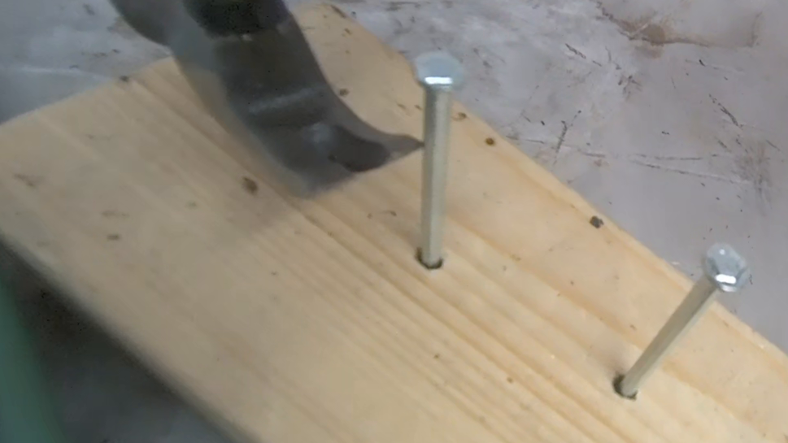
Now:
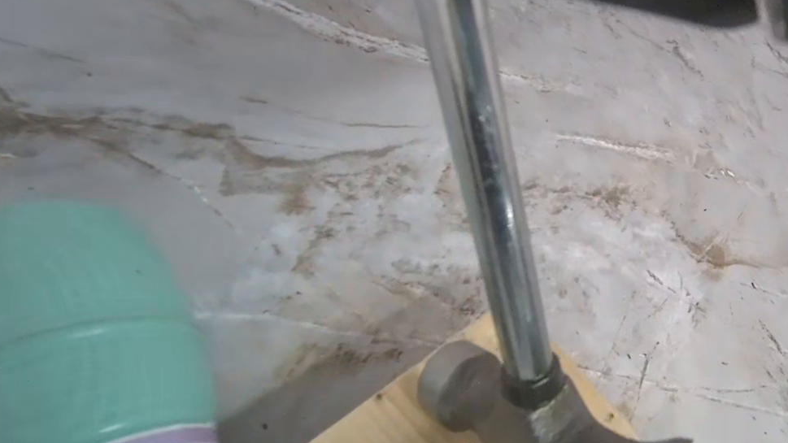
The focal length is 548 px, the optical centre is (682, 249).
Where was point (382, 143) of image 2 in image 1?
out of view
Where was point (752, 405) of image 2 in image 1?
[701, 171]
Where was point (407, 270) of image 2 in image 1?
hidden
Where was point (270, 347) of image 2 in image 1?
[77, 98]
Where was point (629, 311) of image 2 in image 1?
[542, 81]
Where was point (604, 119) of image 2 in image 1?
out of view
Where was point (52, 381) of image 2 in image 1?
out of view
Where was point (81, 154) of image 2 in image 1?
out of view
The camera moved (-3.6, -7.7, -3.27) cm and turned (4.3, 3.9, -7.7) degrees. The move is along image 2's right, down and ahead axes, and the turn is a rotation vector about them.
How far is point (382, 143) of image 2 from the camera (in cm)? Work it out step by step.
Match in image 1: out of view, so can't triangulate
Estimated depth ≈ 22.4 cm
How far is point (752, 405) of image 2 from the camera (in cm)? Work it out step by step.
Match in image 1: (701, 171)
Lens distortion: small, but non-square pixels can throw off triangulation
Estimated depth ≈ 24.5 cm
